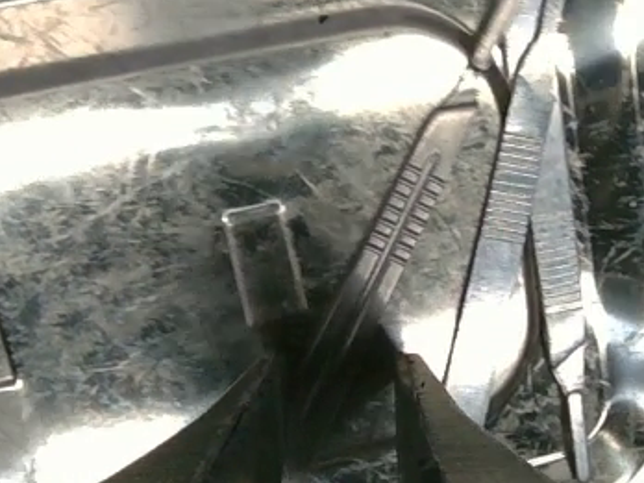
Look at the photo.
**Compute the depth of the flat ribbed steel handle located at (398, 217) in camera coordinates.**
~15.2cm

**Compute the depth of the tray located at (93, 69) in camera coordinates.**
~14.3cm

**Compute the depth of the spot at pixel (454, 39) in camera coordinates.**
~14.6cm

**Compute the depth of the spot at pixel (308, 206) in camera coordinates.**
~15.0cm

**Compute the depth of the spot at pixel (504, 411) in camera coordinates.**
~16.1cm

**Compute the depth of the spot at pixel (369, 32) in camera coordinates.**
~14.5cm

